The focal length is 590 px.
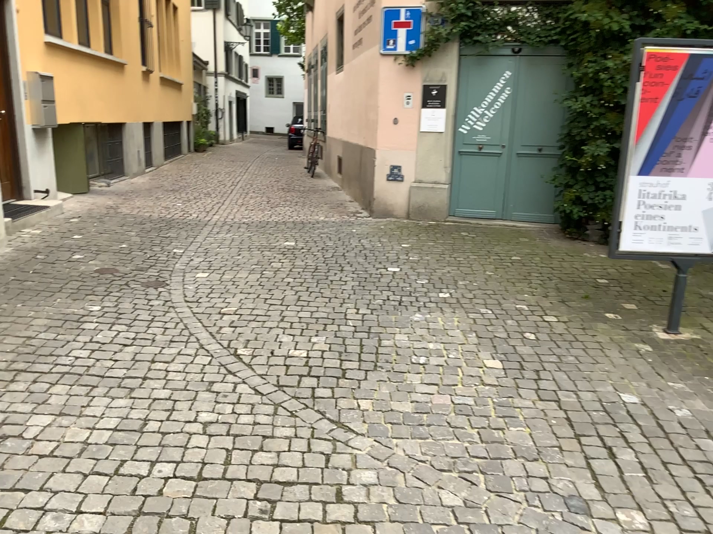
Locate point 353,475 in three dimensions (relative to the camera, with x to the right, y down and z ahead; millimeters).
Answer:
(13, 858, 2439)

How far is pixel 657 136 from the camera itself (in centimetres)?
380

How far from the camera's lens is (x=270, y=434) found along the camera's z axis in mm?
2703

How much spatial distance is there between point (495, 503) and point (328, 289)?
8.95 feet

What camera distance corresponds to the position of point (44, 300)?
4.16m

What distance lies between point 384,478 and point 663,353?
237cm

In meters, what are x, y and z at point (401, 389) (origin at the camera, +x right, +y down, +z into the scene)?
(0.27, 0.66, 3.20)

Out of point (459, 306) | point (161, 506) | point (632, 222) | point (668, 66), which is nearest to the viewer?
point (161, 506)

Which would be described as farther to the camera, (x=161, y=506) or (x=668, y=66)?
(x=668, y=66)

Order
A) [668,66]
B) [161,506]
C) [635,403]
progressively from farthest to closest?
[668,66] → [635,403] → [161,506]

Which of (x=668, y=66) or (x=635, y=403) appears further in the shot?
(x=668, y=66)

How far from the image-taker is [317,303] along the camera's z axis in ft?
14.8

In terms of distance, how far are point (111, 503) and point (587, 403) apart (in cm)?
236

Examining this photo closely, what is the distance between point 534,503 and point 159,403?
1774 mm

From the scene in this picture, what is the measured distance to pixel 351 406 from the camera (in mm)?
3006

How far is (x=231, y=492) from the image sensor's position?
227 centimetres

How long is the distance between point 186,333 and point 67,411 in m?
1.14

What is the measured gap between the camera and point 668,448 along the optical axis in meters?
2.77

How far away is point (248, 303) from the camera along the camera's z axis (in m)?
4.47

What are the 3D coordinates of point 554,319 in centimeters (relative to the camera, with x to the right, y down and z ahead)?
(148, 38, 430)

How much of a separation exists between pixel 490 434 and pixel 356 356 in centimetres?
103

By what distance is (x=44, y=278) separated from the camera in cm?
465

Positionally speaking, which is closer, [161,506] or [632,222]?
[161,506]
